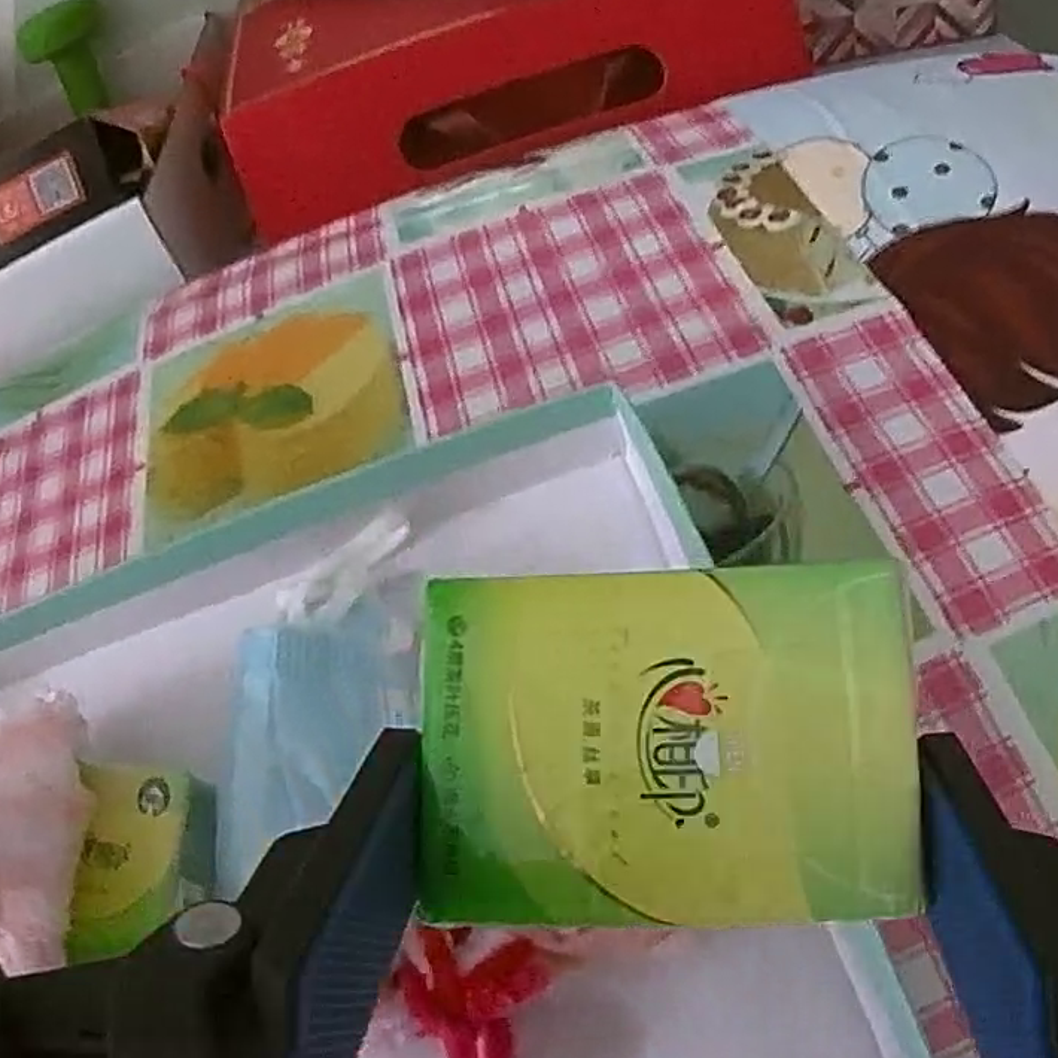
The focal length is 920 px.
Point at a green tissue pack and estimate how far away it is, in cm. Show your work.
Position in the image: (665, 750)
Edges: (422, 760), (914, 741)
Size in pixels = √((914 − 422)² + (760 − 741)²) = 492 px
Real size ≈ 6.0 cm
Depth = focal length × real size / size in pixels = 920 × 6.0 / 492 = 11.2 cm
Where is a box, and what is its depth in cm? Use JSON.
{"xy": [611, 437], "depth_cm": 28.3}
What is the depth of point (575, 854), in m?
0.103
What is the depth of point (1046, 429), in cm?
27.0
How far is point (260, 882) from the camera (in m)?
0.079
